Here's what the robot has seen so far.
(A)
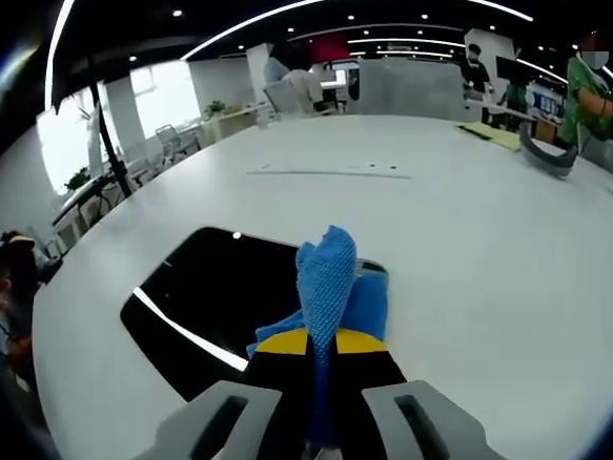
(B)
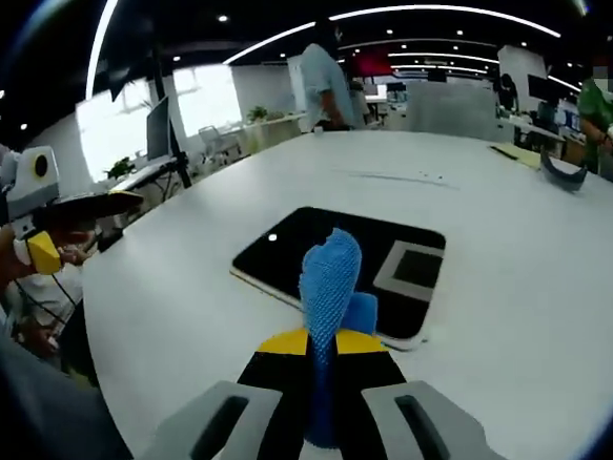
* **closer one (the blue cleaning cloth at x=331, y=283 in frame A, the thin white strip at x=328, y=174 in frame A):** the blue cleaning cloth
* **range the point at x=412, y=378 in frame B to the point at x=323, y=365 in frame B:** 4 inches
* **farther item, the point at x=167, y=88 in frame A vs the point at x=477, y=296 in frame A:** the point at x=167, y=88 in frame A
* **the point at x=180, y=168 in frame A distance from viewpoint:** 24 inches
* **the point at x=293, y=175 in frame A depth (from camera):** 14 inches
